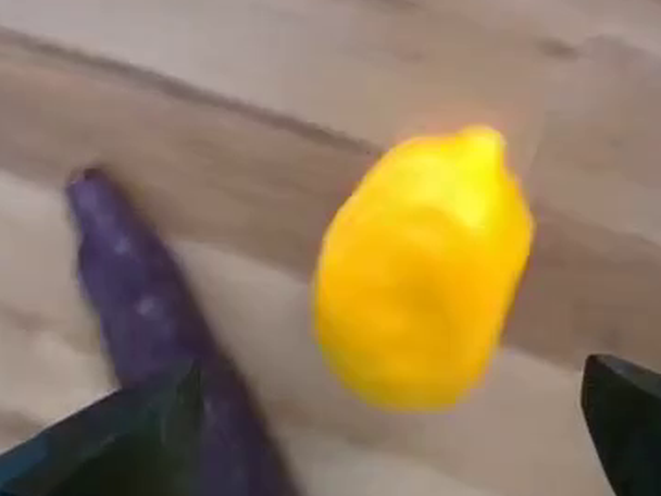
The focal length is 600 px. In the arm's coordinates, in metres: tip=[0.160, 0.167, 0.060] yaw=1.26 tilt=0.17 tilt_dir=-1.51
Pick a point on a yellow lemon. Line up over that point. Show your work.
Yellow lemon: pixel (419, 287)
Going straight down, the gripper lands at: (415, 320)
Error right in the picture ≈ 0.001 m
Error up in the picture ≈ 0.008 m
Picture right, in the arm's axes = (cos(yaw), sin(yaw)) = (cos(1.26), sin(1.26)) = (0.306, 0.952)
Picture up, in the arm's axes = (-sin(yaw), cos(yaw)) = (-0.952, 0.306)
Move = error right * picture right + error up * picture up = 0.001 * (0.306, 0.952) + 0.008 * (-0.952, 0.306) = (-0.007, 0.003) m
New position = tip + move = (0.160, 0.167) + (-0.007, 0.003) = (0.153, 0.170) m
Distance to move = sqrt((-0.007)^2 + 0.003^2) = 0.008 m
Lined up before the move (within 0.02 m)? 0.008 < 0.02, so yes
